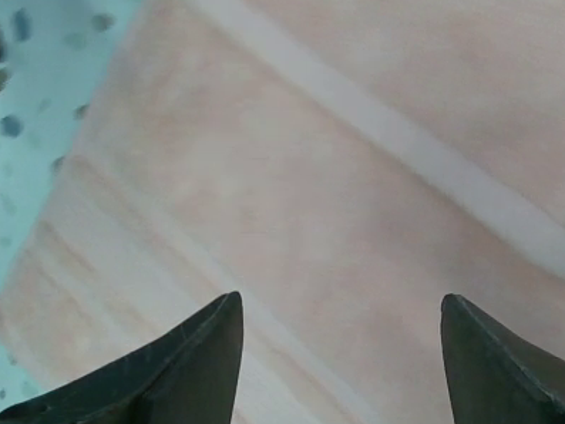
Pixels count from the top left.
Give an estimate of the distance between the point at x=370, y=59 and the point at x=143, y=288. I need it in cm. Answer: approx 15.5 cm
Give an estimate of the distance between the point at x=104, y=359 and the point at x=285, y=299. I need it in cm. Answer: approx 11.5 cm
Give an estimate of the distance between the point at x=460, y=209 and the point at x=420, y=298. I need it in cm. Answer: approx 3.9 cm
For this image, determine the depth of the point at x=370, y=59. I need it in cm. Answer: Looks like 21.7 cm.
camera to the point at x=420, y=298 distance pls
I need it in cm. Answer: Around 21.8 cm.
